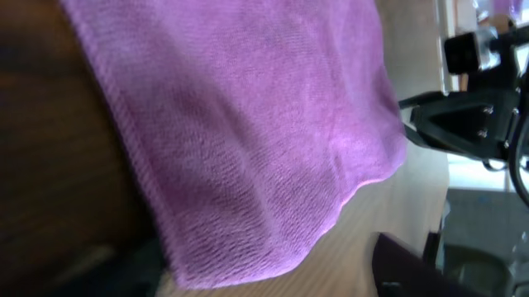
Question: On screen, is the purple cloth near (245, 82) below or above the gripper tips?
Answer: Above.

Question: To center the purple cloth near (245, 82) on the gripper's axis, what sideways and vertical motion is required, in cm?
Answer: 1.0 cm to the left, 4.4 cm up.

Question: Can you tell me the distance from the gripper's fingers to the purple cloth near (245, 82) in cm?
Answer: Roughly 7.5 cm.

